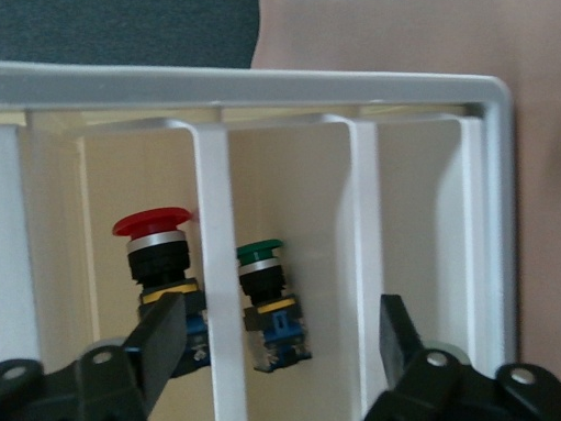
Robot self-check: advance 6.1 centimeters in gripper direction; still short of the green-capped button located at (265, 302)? Yes.
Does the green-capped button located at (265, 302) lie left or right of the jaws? Left.
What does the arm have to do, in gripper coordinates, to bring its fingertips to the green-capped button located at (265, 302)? 0.6 inches to the left / 1.1 inches down / 3.4 inches forward.
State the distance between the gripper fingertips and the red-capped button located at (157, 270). 3.2 inches.
